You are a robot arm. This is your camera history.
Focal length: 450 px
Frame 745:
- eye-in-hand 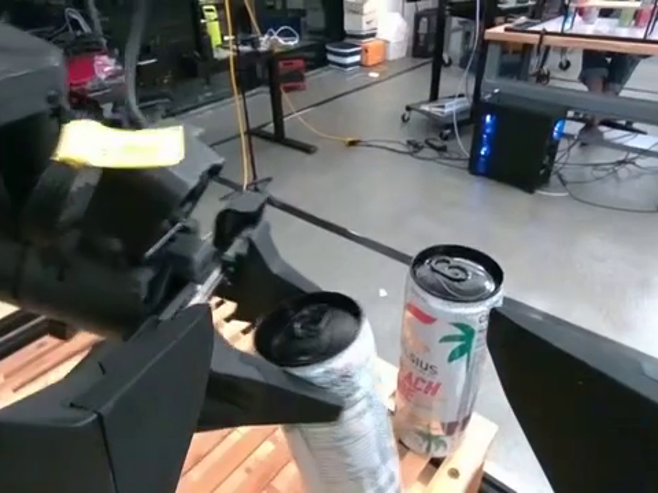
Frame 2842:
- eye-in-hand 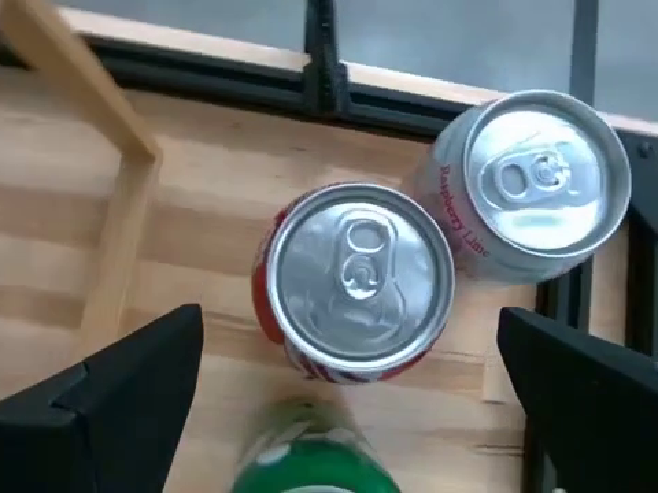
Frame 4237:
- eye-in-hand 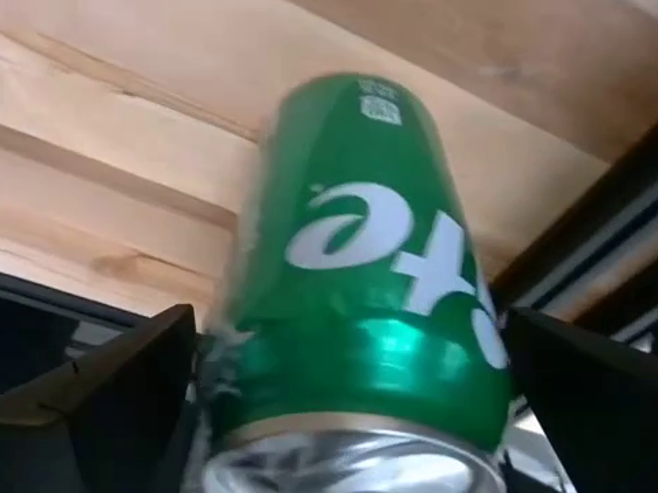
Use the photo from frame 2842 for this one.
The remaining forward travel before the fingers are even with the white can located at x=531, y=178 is 0.042 meters.
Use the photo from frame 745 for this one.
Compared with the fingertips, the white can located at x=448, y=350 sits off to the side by 0.065 meters right.
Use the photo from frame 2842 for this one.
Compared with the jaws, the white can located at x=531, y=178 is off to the right.
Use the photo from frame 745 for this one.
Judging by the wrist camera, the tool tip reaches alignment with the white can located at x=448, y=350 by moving down.
